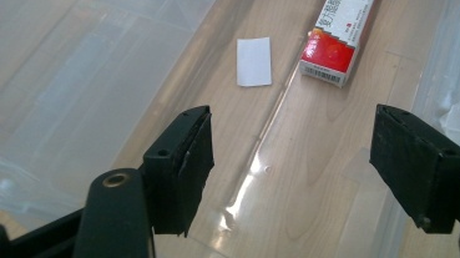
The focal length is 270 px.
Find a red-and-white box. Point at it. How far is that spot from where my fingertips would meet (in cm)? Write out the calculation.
Where the fingertips would meet: at (287, 126), depth ~ 11.4 cm
Red-and-white box: at (330, 50), depth ~ 22.5 cm
Forward = object depth - fingertip depth = 22.5 - 11.4 = 11.1 cm
Right of the fingertips ~ 4.6 cm
Down from the fingertips ~ -5.6 cm
Total distance = sqrt(forward**2 + right**2 + down**2) = sqrt(11.1**2 + 4.6**2 + (-5.6)**2) = 13.3 cm
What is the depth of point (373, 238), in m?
0.195
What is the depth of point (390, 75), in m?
0.240
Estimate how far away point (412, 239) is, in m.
0.192
